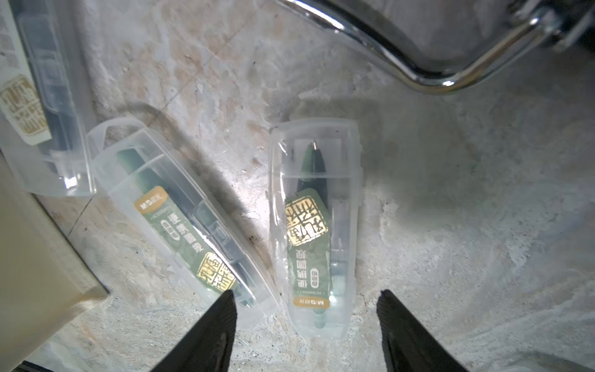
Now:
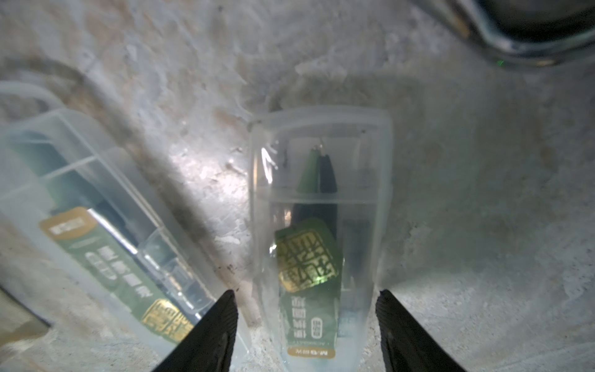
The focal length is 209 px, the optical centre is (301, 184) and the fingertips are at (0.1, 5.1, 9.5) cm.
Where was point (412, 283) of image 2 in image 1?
[389, 251]
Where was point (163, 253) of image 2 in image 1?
[208, 217]
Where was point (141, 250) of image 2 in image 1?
[193, 217]
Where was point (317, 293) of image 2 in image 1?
[313, 246]
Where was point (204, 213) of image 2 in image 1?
[236, 194]
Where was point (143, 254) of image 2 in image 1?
[194, 220]
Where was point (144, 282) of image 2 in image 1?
[197, 239]
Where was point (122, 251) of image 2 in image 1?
[183, 216]
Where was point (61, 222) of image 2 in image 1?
[146, 199]
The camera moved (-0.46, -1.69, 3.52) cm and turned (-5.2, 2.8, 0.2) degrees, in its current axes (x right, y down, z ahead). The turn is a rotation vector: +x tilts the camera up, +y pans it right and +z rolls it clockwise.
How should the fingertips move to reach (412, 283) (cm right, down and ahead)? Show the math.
In image 1: (389, 251)
Lens distortion: small
With the camera's turn undone = (389, 251) rotated by (5.2, -2.8, -0.2) degrees = (375, 229)
Disparity in y = 229 - 283 = -54 px
Pixels from centre = 229 - 184 = 45 px
Depth = (focal length * move down - pixels from centre * move ahead) / disparity = (209 * (-1.69) - 45 * 3.52) / (-54) = (-353.21 - 158.4) / (-54) = -511.61 / (-54) = 9.5 cm
Right of the camera ~ 5.0 cm
Down from the camera ~ 4.2 cm
Offset = (right, down, depth) - fingertips = (5.0, 4.2, 9.5) - (0.1, 5.1, 9.5) = (4.9, -0.9, 0.0) cm
Between the fingers? maybe
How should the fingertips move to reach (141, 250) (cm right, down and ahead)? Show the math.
In image 1: (193, 217)
Lens distortion: small
With the camera's turn undone = (193, 217) rotated by (5.2, -2.8, -0.2) degrees = (181, 199)
Disparity in y = 199 - 250 = -51 px
Pixels from centre = 199 - 184 = 15 px
Depth = (focal length * move down - pixels from centre * move ahead) / disparity = (209 * (-1.69) - 15 * 3.52) / (-51) = (-353.21 - 52.8) / (-51) = -406.01 / (-51) = 8.0 cm
Right of the camera = (x - centre x) * depth / focal length = (141 - 301) * 8.0 / 209 = -6.1 cm
Down from the camera = (y - centre y) * depth / focal length = (250 - 184) * 8.0 / 209 = 2.5 cm
Offset = (right, down, depth) - fingertips = (-6.1, 2.5, 8.0) - (0.1, 5.1, 9.5) = (-6.2, -2.6, -1.5) cm
Between the fingers? no
